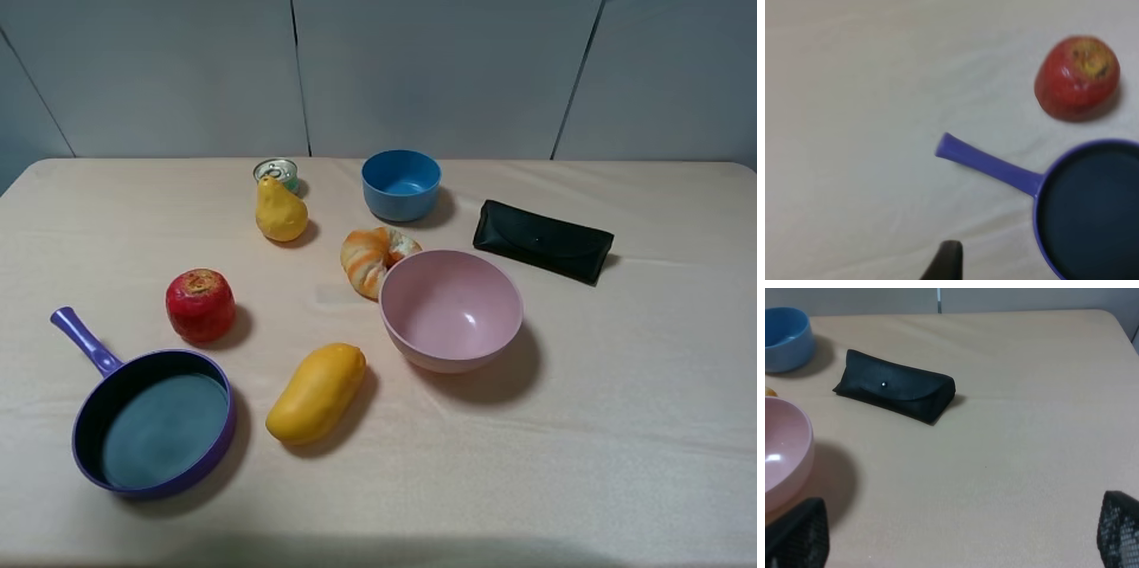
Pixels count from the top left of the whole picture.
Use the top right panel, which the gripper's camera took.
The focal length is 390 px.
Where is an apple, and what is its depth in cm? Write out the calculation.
Location: (1078, 78)
Edge pixels: (1040, 104), (1111, 49)
Span in the image = √((1111 − 1040)² + (104 − 49)²) = 90 px
True span ≈ 8.0 cm
Distance = focal length × true span ÷ span in the image = 390 × 8.0 ÷ 90 = 34.7 cm
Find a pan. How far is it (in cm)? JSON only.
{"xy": [1106, 224], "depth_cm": 37.3}
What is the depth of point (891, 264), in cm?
37.4
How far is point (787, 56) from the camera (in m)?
0.42
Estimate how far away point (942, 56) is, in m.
0.41
